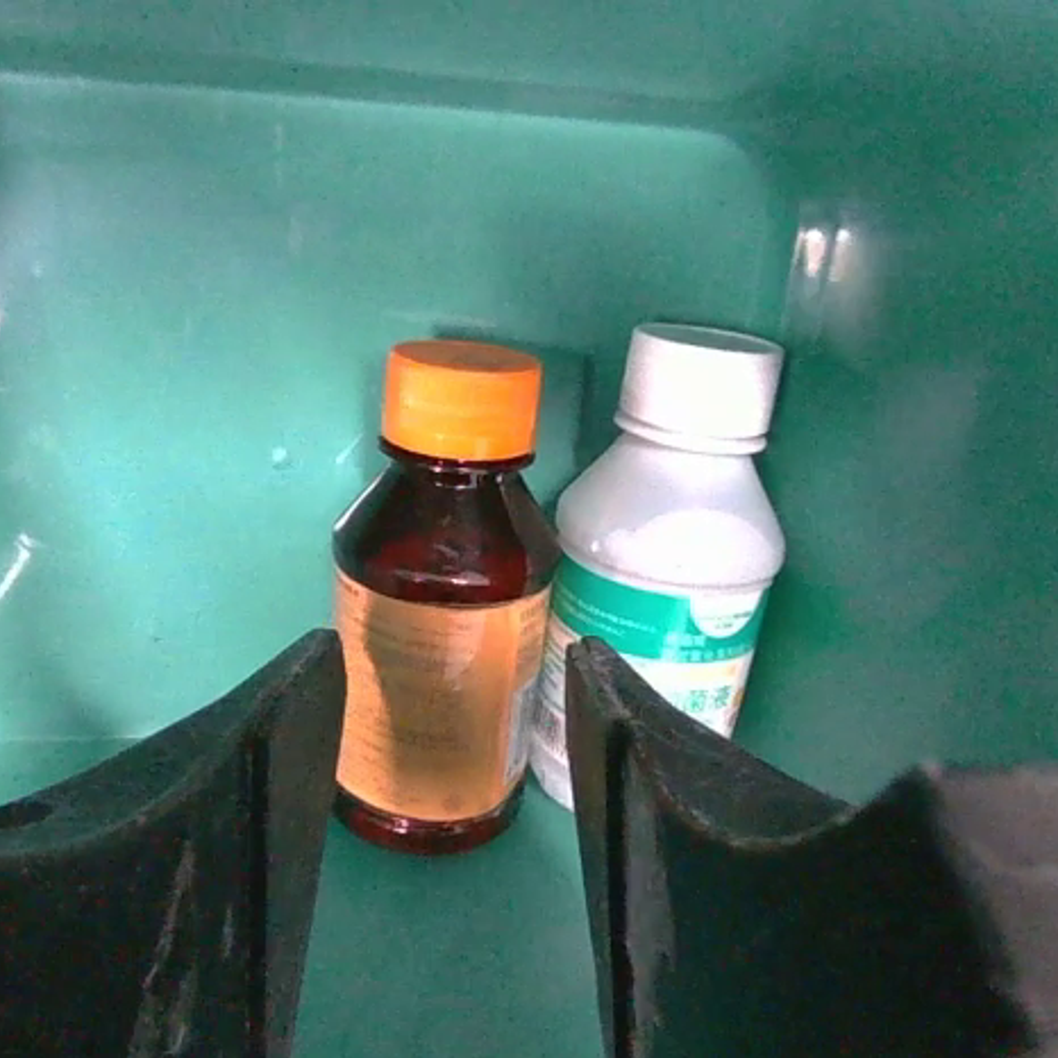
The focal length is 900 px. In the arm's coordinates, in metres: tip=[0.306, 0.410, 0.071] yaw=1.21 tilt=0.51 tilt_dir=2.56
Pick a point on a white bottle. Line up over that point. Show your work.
White bottle: at (677, 568)
Where the gripper would land: (464, 606)
Offset right in the picture ≈ 0.040 m
Offset up in the picture ≈ 0.004 m
Picture right, in the arm's axes = (cos(yaw), sin(yaw)) = (cos(1.21), sin(1.21)) = (0.353, 0.936)
Picture up, in the arm's axes = (-sin(yaw), cos(yaw)) = (-0.936, 0.353)
Move = offset right × picture right + offset up × picture up = 0.040 × (0.353, 0.936) + 0.004 × (-0.936, 0.353) = (0.010, 0.039) m
Target = tip + move = (0.306, 0.410) + (0.010, 0.039) = (0.316, 0.449) m
Length of the move = √(0.010² + 0.039²) = 0.040 m
Lined up to begin with (within 0.02 m)? 0.040 ≥ 0.02, so no
